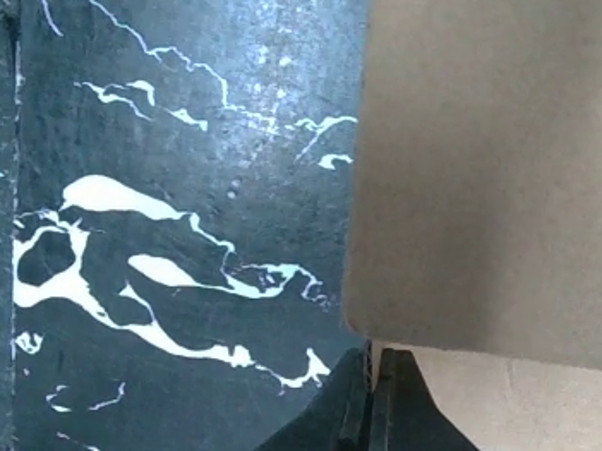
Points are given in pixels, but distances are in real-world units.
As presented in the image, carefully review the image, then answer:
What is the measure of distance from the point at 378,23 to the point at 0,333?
0.13 metres

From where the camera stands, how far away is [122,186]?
17.0 centimetres

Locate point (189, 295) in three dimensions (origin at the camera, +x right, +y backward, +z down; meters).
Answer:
(-0.025, -0.177, 0.016)

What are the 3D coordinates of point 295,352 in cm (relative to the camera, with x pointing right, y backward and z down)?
(-0.1, -17.7, 3.0)

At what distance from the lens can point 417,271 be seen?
15.3 cm

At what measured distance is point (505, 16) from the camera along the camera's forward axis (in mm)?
132

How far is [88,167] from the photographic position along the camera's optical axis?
0.17m

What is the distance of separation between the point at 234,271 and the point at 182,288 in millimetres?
14

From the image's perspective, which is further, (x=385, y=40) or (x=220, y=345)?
(x=220, y=345)

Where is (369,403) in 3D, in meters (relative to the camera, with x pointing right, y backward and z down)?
(0.010, -0.108, 0.026)

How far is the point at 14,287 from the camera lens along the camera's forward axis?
187 millimetres

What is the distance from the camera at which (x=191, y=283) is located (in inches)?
6.91

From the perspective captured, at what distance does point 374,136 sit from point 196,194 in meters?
0.04

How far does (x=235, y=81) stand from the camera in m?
0.15

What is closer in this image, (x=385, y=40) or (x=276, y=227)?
(x=385, y=40)

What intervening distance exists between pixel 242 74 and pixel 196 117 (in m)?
0.01

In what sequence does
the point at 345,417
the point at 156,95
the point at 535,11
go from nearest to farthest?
the point at 345,417
the point at 535,11
the point at 156,95

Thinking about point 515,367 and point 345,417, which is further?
point 515,367

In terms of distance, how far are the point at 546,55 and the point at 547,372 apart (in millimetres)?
71

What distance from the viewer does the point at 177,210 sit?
6.65 inches

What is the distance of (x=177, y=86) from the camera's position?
0.16 metres

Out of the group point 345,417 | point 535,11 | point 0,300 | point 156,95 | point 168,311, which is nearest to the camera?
point 345,417

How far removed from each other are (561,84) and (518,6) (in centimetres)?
1.6
